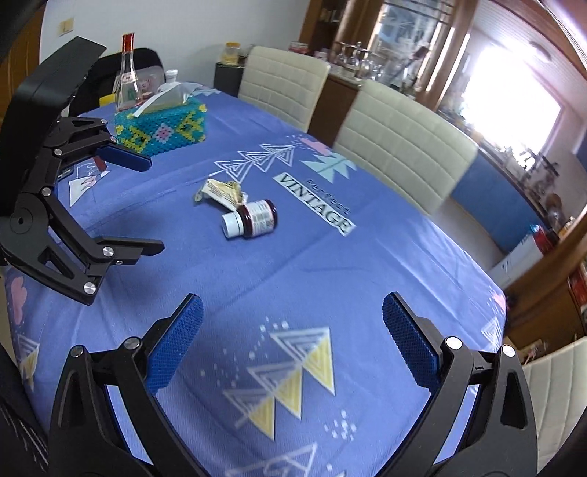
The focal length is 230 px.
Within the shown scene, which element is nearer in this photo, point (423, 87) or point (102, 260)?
point (102, 260)

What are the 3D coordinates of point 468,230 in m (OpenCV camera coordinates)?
(2.007, -0.073, 2.016)

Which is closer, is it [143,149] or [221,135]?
[143,149]

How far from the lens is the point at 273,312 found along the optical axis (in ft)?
0.82

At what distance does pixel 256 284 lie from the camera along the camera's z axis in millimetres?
267

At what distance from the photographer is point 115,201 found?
11.35 inches

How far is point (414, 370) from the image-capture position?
0.234 feet

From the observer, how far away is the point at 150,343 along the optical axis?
66 mm

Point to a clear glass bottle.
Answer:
(127,79)

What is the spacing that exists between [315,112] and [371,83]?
3.203ft

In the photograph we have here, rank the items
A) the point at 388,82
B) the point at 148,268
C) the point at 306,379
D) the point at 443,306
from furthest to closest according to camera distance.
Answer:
the point at 388,82 → the point at 443,306 → the point at 148,268 → the point at 306,379

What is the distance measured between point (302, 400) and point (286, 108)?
88.4 cm

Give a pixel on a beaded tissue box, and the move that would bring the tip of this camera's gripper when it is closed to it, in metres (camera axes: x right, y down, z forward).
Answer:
(161,128), offset (-0.260, -0.249, 0.227)

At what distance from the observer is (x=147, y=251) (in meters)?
0.14

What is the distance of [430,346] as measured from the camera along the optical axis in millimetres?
66

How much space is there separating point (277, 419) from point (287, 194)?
334 mm

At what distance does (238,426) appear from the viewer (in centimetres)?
15.7

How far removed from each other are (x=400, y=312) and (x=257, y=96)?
986 mm

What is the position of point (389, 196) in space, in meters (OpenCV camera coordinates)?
(0.212, -0.090, 0.464)
